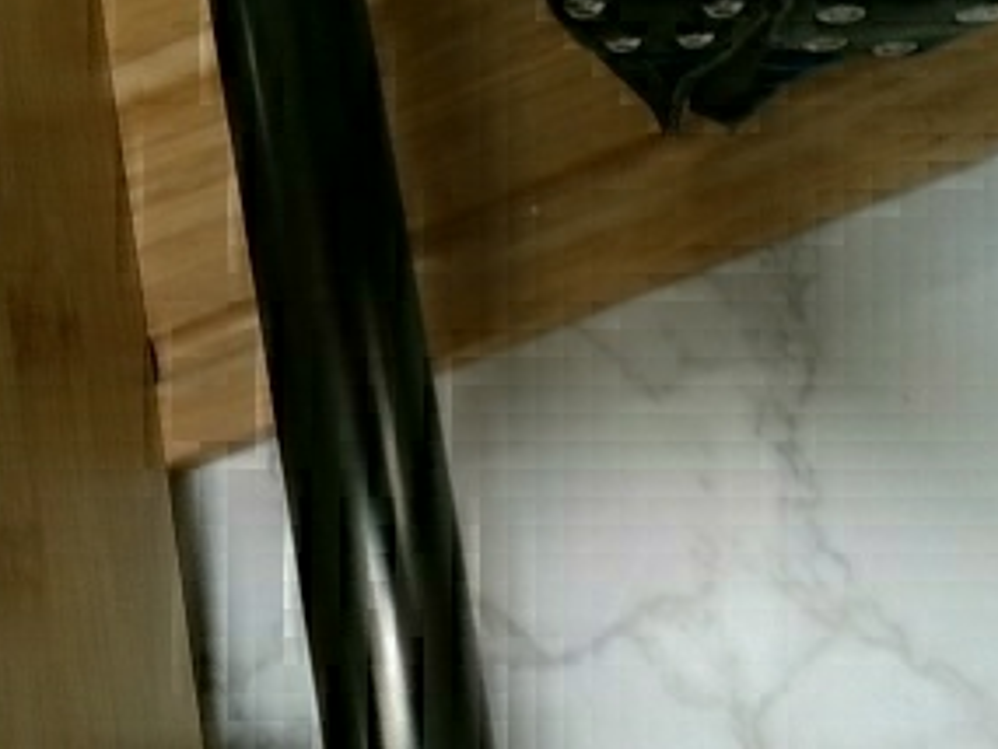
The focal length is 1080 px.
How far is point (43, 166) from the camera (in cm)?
18.3
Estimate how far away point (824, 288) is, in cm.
21.0
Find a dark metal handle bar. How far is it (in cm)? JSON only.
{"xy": [400, 698], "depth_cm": 13.5}
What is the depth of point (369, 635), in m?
0.136
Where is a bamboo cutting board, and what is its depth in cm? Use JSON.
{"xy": [572, 208], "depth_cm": 21.1}
